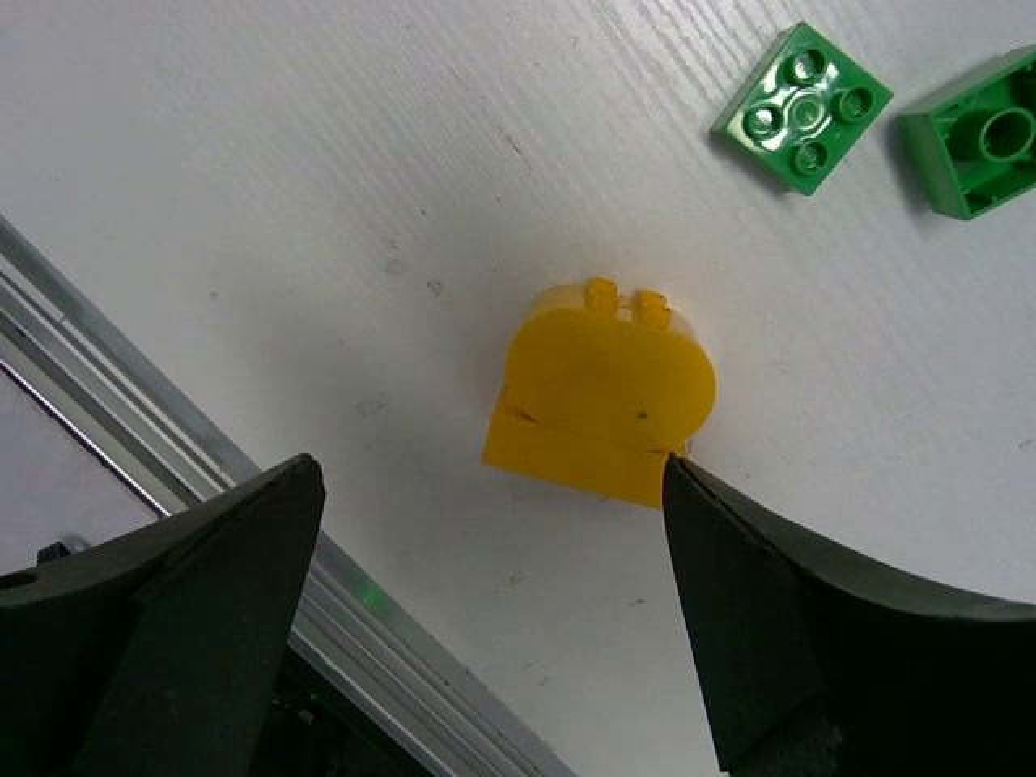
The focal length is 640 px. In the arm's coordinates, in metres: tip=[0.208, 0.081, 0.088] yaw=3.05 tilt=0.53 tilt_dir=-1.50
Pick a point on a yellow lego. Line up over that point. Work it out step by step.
Yellow lego: pixel (609, 376)
Going straight down, the gripper lands at: (512, 396)
Gap right in the image: about 0.028 m
Gap up in the image: about 0.008 m
Image right, in the arm's axes = (cos(yaw), sin(yaw)) = (cos(3.05), sin(3.05)) = (-0.996, 0.091)
Image up, in the arm's axes = (-sin(yaw), cos(yaw)) = (-0.091, -0.996)
Move = gap right * image right + gap up * image up = 0.028 * (-0.996, 0.091) + 0.008 * (-0.091, -0.996) = (-0.029, -0.005) m
Target = tip + move = (0.208, 0.081) + (-0.029, -0.005) = (0.179, 0.076) m
Length of the move = sqrt((-0.029)^2 + (-0.005)^2) = 0.029 m
Already lined up (within 0.02 m)? 0.029 >= 0.02, so no
